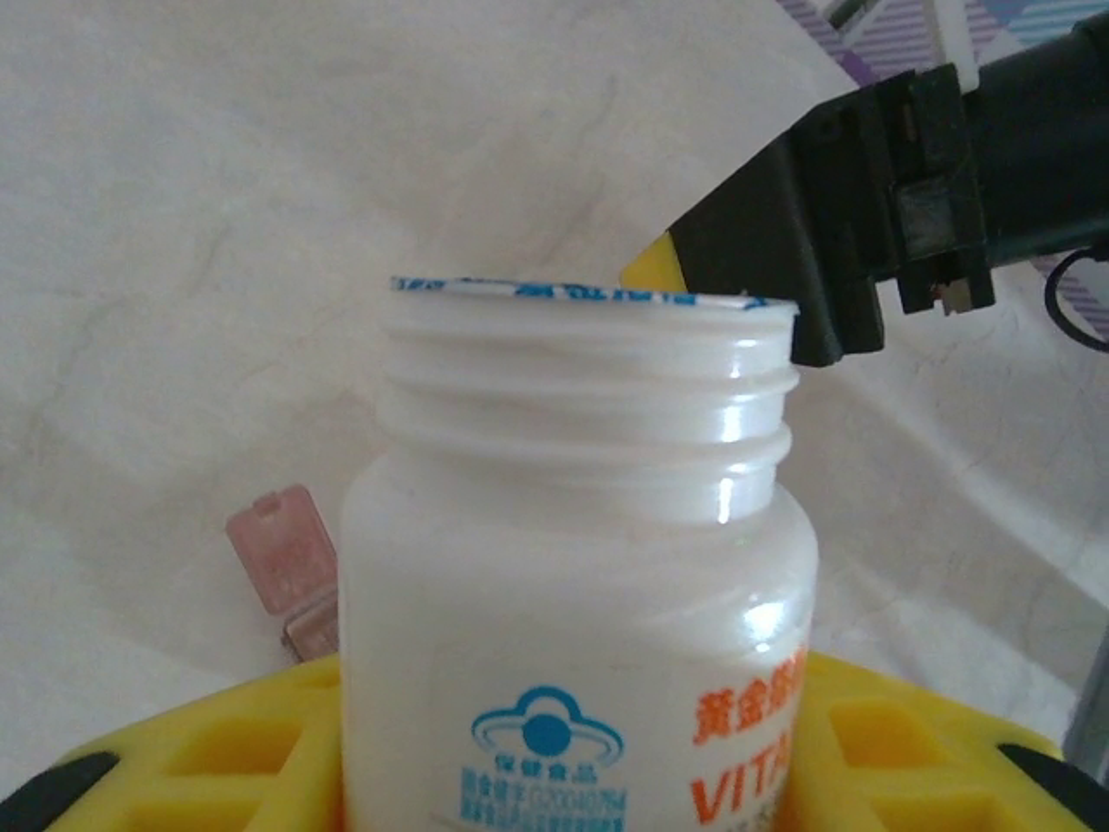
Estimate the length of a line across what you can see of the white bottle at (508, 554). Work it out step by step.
True size: about 4.3 cm
Edge pixels: (340, 554), (818, 554)
Apparent size = 818 - 340 = 478 px
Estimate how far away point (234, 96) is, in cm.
33.8
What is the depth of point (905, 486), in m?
0.387
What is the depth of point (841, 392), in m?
0.401
